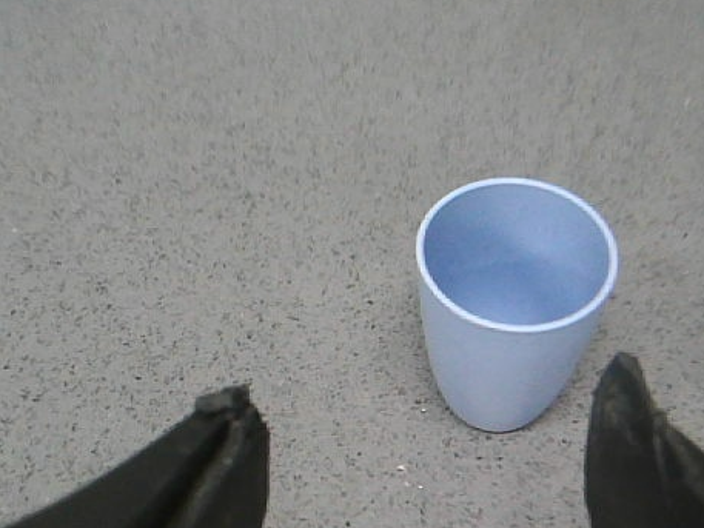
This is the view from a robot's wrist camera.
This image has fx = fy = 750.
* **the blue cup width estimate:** 2.9 inches
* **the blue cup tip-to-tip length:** 4.3 inches
